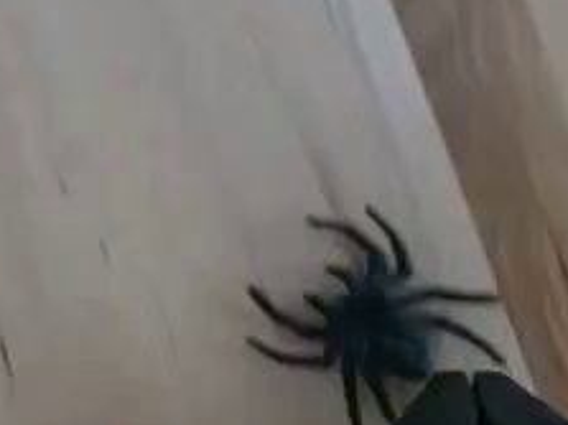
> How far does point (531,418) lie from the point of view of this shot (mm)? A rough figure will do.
Approximately 85 millimeters.
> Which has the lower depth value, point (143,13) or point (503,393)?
Point (503,393).
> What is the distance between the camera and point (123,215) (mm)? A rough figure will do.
Approximately 126 millimeters.
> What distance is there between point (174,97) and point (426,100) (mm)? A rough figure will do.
Approximately 36 millimeters.
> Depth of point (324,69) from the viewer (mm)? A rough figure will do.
Approximately 117 millimeters.
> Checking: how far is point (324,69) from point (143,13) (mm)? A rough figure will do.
Approximately 28 millimeters.
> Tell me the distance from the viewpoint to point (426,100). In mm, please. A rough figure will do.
Approximately 113 millimeters.
